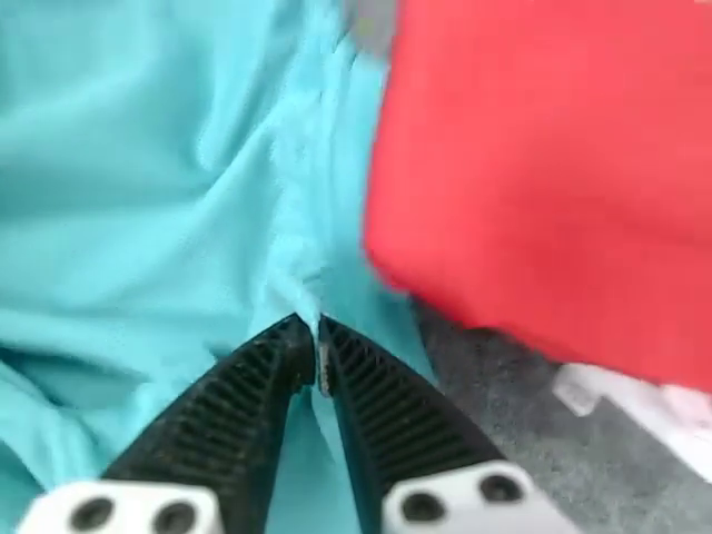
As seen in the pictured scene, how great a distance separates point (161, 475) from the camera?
0.264ft

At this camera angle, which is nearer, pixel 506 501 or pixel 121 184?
pixel 506 501

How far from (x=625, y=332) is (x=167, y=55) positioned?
0.514 feet

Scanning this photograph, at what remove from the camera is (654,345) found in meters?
0.135

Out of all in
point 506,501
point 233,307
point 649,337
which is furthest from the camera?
point 233,307

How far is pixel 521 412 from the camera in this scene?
0.199 m

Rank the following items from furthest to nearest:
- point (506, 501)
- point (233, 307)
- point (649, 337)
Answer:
point (233, 307)
point (649, 337)
point (506, 501)

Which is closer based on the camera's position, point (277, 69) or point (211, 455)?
point (211, 455)

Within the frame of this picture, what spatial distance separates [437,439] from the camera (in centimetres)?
9.0

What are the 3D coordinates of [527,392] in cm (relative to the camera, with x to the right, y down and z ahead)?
(7.1, 5.2, 20.0)

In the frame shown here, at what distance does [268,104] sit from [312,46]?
0.025m

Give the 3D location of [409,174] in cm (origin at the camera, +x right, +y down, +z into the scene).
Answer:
(1.6, -2.3, 13.4)

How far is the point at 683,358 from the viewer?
136mm

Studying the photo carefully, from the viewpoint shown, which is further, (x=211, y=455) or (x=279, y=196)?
(x=279, y=196)

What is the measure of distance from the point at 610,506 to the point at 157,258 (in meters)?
0.201

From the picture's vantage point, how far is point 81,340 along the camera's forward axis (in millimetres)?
147

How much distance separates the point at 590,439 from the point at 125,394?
0.177 metres

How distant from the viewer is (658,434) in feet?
0.536

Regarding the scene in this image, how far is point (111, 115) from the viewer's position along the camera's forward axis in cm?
15.2

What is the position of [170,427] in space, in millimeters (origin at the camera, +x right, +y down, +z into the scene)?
(-32, 30, 91)

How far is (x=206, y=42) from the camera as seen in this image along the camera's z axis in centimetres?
16.5

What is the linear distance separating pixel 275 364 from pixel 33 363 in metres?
0.088

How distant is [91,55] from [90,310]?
0.255 feet
